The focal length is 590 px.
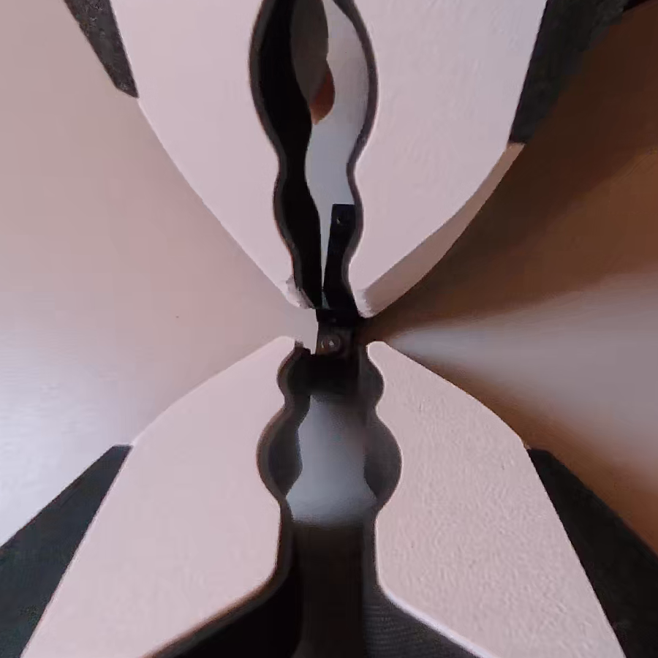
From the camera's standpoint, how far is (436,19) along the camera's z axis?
3.36 inches

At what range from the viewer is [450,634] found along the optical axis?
0.204ft

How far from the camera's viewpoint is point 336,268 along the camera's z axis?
14.7 centimetres

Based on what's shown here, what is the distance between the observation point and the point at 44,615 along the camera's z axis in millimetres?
65

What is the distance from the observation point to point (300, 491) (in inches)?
5.52

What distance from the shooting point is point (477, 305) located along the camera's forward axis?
0.149 m

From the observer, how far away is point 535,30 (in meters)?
0.083
